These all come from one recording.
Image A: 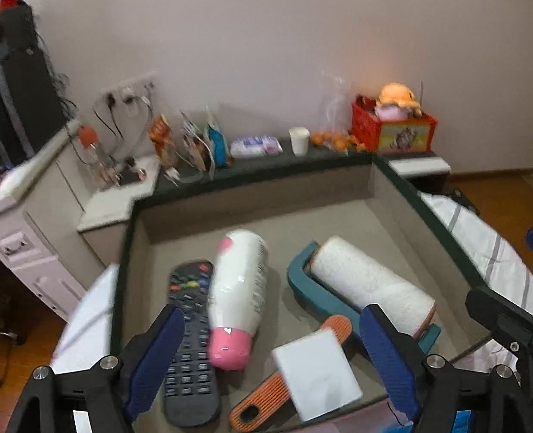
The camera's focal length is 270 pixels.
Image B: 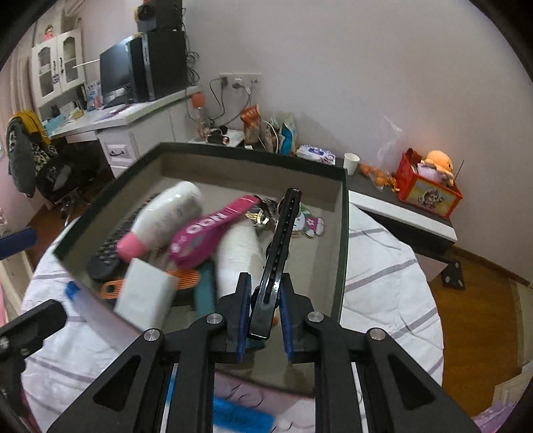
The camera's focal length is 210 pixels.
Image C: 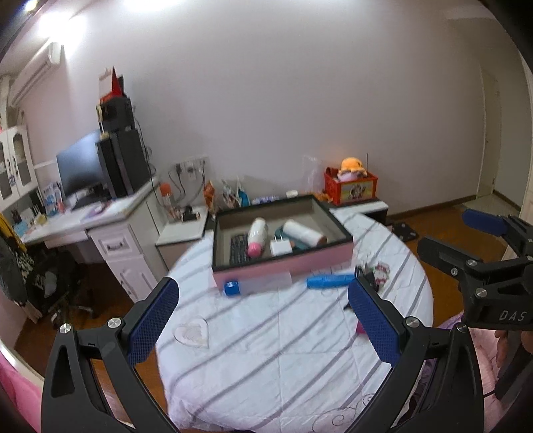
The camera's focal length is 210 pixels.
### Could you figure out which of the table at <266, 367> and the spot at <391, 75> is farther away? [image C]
the spot at <391, 75>

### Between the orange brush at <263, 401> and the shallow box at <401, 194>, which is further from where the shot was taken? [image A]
the shallow box

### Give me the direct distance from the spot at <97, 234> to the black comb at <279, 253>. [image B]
22.9 cm

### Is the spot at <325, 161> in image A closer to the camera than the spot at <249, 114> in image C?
yes

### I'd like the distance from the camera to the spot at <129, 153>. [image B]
72.2 cm

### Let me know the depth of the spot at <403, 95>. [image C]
108.9 cm

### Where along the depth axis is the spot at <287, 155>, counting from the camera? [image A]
99.3 cm

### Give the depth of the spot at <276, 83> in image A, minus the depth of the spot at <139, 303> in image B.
80.8 cm

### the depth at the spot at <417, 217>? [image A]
22.7 cm

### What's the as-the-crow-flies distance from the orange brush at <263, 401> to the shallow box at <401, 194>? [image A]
22.8 cm

